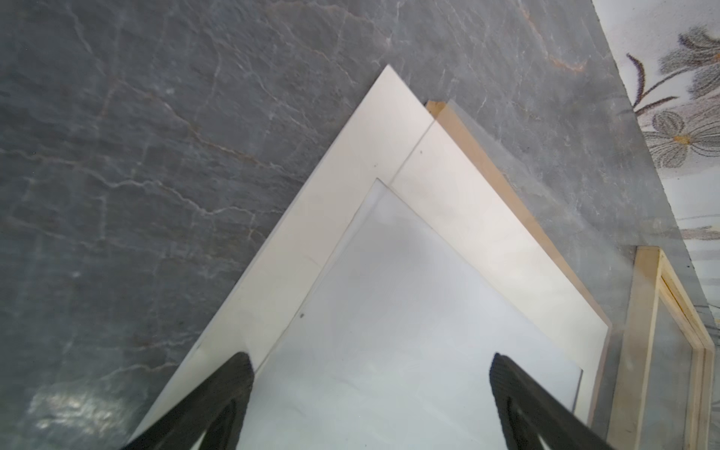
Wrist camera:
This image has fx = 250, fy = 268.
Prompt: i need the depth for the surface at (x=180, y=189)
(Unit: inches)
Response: 3.5 inches

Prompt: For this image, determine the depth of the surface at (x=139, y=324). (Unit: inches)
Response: 3.3 inches

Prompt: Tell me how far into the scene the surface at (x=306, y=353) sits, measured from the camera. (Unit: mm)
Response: 107 millimetres

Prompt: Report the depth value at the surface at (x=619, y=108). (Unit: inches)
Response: 11.6 inches

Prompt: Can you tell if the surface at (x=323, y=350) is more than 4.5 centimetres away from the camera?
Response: Yep

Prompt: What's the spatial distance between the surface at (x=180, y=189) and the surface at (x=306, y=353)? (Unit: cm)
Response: 7.7 centimetres

